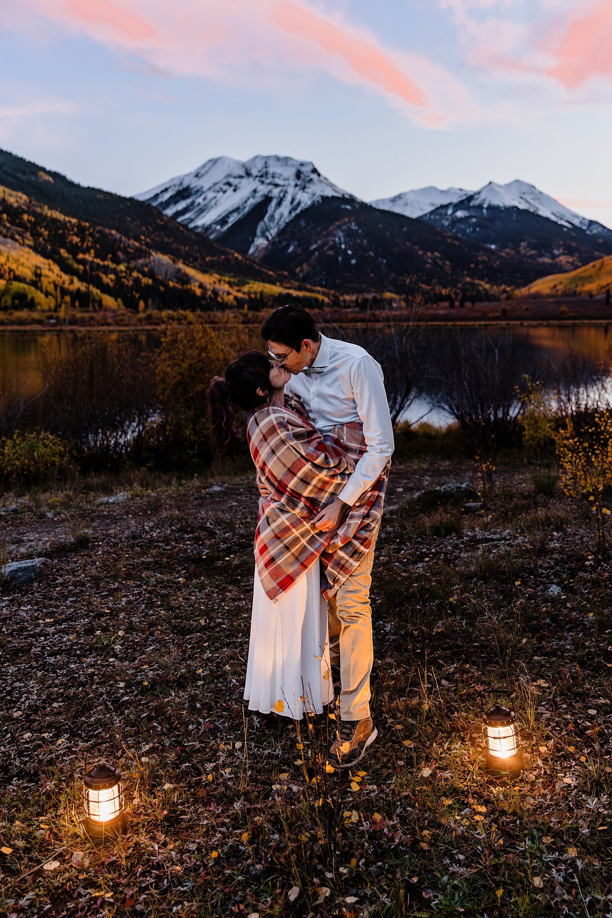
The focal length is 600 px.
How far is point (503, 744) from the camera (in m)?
3.027
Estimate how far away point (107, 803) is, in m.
2.781
